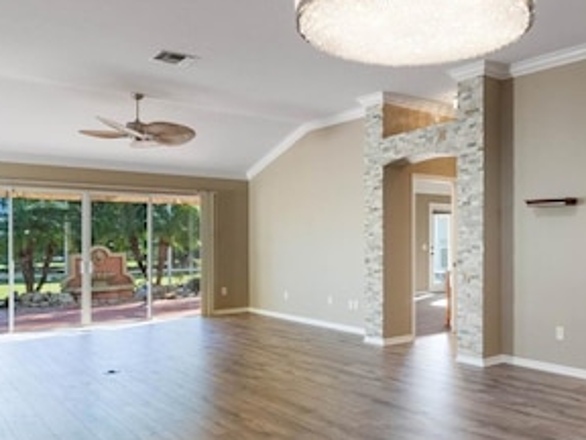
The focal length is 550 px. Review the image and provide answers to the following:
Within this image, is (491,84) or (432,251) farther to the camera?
(432,251)

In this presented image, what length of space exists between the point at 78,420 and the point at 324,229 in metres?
4.68

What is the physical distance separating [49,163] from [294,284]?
4018 millimetres

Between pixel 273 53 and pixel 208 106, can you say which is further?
pixel 208 106

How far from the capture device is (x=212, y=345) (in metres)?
7.23

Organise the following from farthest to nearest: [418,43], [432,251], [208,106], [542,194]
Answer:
[432,251], [208,106], [542,194], [418,43]

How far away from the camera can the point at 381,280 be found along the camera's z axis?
22.4ft

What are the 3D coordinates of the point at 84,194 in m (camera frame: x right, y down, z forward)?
(-3.10, -0.36, 9.49)

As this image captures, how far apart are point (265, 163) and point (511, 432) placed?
7252mm

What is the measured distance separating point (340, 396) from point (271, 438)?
41.3 inches

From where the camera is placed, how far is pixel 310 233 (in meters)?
8.75

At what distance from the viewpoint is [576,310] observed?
15.4 feet

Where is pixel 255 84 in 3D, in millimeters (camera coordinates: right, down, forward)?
(-363, -1526, 6612)

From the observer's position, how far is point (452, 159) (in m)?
8.22

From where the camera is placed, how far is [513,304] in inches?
210

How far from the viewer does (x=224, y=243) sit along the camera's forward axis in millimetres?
10366

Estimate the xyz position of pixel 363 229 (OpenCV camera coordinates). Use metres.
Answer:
(1.00, 0.14, 7.53)

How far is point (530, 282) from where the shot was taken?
517 centimetres

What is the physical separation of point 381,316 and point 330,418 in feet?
9.47

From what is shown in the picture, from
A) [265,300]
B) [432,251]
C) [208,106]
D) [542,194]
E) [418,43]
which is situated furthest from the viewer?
[432,251]

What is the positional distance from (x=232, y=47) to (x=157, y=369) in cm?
327

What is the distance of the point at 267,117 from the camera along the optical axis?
8326mm

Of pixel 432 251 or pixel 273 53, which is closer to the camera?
pixel 273 53
